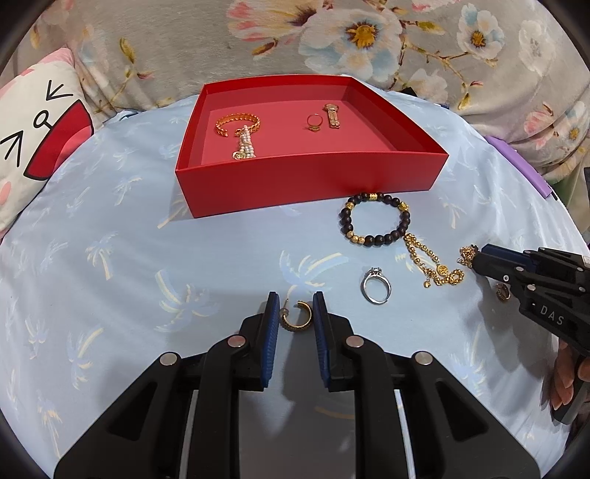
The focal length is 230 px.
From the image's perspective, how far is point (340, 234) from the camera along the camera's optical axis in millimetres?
167

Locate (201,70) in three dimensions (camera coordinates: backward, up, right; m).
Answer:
(-0.338, 0.345, -0.191)

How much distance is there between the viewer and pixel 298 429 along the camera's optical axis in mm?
83

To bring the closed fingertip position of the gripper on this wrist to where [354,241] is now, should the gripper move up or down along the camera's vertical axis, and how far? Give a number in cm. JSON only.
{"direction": "up", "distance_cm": 3.4}

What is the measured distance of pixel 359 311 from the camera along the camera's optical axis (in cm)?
12.8

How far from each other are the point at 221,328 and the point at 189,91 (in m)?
0.485

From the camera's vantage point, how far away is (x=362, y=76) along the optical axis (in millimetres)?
392

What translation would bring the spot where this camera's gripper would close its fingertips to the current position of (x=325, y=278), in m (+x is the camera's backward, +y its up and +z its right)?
(-0.012, 0.010, 0.020)

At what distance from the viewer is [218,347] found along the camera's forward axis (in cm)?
7.4

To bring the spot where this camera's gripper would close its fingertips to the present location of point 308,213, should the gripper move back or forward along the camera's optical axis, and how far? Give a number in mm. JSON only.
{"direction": "forward", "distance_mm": 49}

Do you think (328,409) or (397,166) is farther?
(397,166)

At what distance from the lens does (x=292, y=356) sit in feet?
0.358

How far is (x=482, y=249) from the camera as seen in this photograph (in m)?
0.155

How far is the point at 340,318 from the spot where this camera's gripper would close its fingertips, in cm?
4.2

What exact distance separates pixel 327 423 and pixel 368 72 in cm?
57.0

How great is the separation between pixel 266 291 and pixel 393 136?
9.78 inches

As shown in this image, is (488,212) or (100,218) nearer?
(100,218)

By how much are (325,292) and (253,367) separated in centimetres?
7.5

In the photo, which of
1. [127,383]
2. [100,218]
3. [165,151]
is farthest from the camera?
[165,151]

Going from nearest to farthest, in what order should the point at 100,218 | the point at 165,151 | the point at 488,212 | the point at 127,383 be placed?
the point at 127,383 < the point at 100,218 < the point at 488,212 < the point at 165,151

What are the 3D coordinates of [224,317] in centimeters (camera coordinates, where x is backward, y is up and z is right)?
(-12.2, -4.5, -4.1)

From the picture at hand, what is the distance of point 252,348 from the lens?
78 millimetres

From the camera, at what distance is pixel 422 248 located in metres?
0.161

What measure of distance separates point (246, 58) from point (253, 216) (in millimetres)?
386

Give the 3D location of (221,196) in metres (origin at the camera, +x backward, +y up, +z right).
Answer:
(-0.160, 0.031, -0.054)

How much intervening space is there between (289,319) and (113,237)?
0.543ft

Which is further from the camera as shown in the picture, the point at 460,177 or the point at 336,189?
the point at 460,177
